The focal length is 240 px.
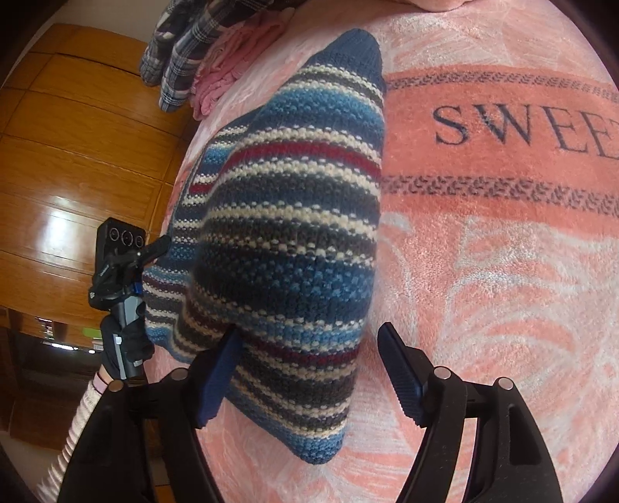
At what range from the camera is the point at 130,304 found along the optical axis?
0.761ft

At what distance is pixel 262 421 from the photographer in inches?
4.56

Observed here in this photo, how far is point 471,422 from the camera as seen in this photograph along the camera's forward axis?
0.080 meters

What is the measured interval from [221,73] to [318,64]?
660 millimetres

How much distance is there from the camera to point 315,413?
0.098 metres

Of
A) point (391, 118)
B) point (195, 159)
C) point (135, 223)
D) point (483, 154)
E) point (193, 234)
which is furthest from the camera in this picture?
point (135, 223)

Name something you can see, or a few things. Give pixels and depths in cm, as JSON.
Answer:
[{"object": "pink plush blanket", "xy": [503, 271], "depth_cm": 9.0}]

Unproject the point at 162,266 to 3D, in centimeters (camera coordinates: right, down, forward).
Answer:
(-15.6, 0.4, 21.8)

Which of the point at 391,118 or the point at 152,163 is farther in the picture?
the point at 152,163

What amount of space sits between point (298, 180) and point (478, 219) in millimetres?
98

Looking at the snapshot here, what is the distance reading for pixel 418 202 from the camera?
130 mm

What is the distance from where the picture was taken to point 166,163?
4.567 feet

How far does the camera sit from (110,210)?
114.3cm

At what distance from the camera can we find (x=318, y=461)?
98 millimetres

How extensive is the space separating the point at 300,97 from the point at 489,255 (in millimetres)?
132

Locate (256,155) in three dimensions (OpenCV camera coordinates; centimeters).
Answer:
(-2.8, -5.6, 11.4)

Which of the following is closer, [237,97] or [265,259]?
[265,259]

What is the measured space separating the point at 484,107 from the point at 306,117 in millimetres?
127
